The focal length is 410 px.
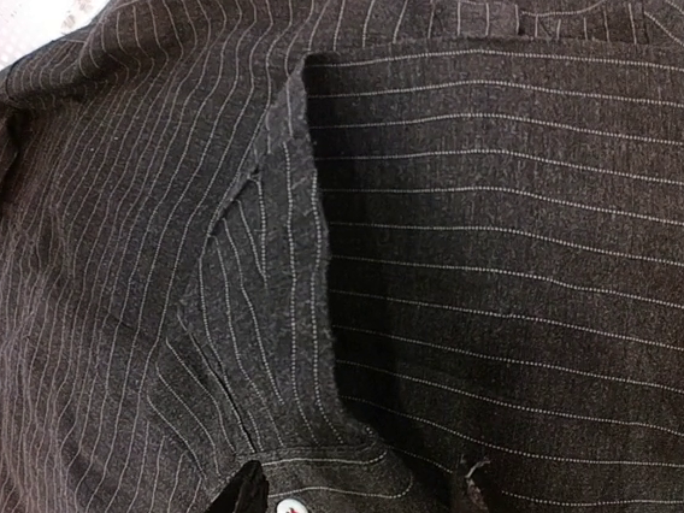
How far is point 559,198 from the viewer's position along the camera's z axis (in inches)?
4.23

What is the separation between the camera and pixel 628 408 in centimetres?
8.9

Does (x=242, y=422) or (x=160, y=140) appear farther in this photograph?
(x=160, y=140)

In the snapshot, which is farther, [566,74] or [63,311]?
[63,311]

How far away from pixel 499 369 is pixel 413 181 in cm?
6.5

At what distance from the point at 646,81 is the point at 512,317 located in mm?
84

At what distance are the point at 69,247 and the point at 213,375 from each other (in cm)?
14.4

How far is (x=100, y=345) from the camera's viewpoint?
7.21 inches

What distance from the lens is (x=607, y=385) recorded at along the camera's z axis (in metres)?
0.092

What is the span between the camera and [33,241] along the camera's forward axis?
230mm

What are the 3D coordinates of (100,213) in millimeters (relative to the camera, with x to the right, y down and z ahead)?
(-133, -24, 200)

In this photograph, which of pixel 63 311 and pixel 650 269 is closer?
pixel 650 269

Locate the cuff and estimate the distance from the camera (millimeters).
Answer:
[328,511], 105 millimeters

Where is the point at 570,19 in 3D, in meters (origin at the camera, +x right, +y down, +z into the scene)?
(0.083, -0.088, 0.118)

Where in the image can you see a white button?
(288, 511)

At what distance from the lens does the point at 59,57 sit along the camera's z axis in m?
0.212

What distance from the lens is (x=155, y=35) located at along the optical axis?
7.56 inches

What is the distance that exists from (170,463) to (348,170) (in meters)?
0.145

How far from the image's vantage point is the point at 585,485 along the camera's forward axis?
8.4 cm
